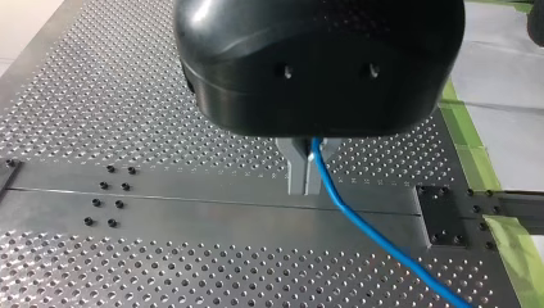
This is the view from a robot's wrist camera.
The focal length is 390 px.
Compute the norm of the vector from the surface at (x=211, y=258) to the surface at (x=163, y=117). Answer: roughly 27.7 cm
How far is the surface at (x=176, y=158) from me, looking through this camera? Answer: roughly 58.9 cm
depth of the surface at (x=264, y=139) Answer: roughly 62.9 cm
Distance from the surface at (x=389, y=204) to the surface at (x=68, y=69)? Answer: roughly 61.0 cm
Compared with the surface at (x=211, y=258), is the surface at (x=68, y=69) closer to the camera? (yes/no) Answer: no
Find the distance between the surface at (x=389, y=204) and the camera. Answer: roughly 55.7 cm
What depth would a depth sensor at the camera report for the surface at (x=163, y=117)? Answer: roughly 64.8 cm
